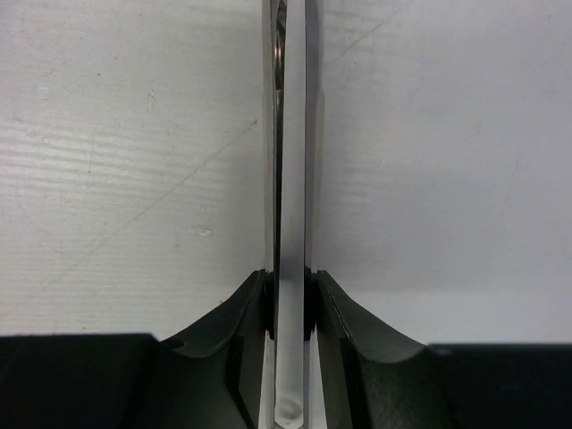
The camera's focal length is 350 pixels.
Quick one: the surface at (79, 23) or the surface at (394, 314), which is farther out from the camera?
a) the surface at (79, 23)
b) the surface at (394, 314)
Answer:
b)
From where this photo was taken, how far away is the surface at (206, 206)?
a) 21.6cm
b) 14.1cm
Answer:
b)
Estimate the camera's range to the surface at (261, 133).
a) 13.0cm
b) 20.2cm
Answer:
a)
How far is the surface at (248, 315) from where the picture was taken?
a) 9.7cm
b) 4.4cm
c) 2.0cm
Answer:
a)
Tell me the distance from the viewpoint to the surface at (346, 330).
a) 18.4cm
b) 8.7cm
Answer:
b)
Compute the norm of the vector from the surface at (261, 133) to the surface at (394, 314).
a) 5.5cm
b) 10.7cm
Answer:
b)
